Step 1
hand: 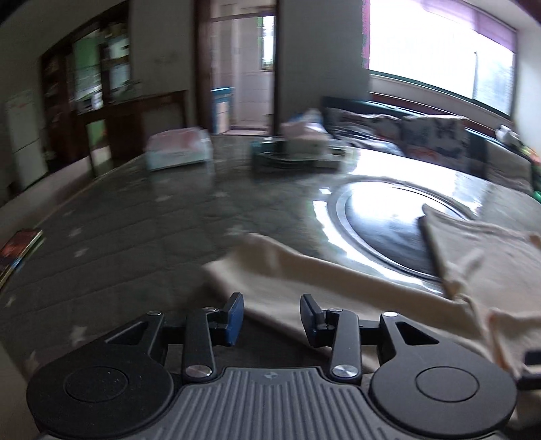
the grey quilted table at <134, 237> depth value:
27.5 cm.
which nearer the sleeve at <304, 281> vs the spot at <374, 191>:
The sleeve at <304, 281>.
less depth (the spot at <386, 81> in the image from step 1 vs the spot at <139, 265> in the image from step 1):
The spot at <139, 265> in the image from step 1.
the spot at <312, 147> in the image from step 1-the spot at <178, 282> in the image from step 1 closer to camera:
The spot at <178, 282> in the image from step 1.
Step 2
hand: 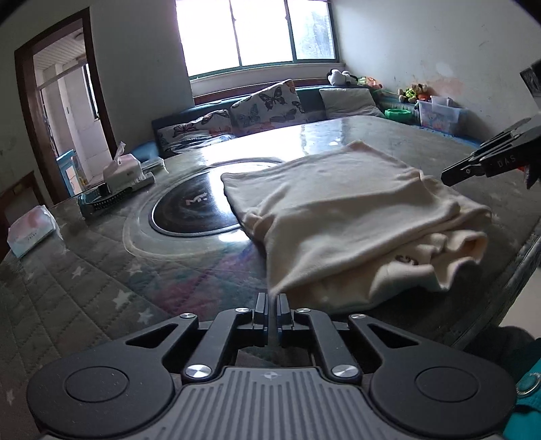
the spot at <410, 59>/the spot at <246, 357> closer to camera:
The spot at <246, 357>.
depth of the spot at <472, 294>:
15.9 cm.
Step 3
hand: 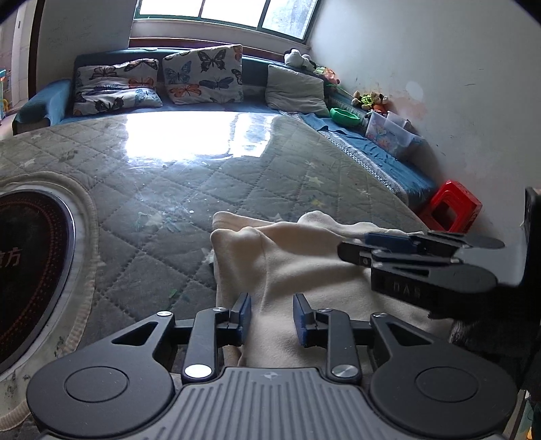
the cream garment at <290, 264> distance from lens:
19.5 cm.
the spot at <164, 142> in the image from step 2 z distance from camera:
177.5 cm.
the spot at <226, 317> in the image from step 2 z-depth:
9.9 cm.
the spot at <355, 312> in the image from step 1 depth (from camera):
19.2 cm.
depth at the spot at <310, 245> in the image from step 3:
22.6 cm.
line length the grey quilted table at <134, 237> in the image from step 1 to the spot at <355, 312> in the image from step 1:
25.7 cm.
